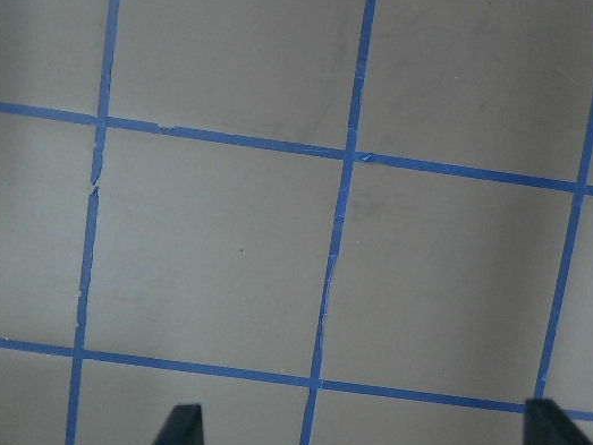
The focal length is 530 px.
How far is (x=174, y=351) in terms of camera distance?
551 mm

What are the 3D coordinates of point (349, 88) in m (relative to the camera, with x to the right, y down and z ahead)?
(0.052, -0.131, 0.514)

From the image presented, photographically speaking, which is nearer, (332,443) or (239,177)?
(239,177)

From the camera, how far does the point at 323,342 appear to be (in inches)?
21.51

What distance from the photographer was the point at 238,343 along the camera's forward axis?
0.548 m

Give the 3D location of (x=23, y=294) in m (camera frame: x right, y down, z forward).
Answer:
(-0.277, 0.074, 0.546)

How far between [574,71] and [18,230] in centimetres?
57.3

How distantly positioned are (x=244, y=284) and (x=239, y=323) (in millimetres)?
41

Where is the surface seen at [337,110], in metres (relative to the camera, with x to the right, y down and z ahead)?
(0.040, -0.110, 0.517)

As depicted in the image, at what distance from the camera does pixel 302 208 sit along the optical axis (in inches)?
20.84

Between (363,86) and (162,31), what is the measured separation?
20.0 centimetres

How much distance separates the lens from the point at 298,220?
1.741 ft

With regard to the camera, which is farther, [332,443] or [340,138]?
[332,443]

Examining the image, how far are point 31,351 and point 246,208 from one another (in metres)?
0.268

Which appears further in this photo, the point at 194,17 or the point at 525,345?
the point at 525,345

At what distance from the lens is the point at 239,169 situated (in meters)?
0.525

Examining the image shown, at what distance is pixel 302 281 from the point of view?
53.9 centimetres

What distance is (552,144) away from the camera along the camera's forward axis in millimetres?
516

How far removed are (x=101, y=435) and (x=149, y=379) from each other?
0.081 metres

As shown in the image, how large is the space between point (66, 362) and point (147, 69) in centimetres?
31.1

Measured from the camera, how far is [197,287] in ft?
1.776
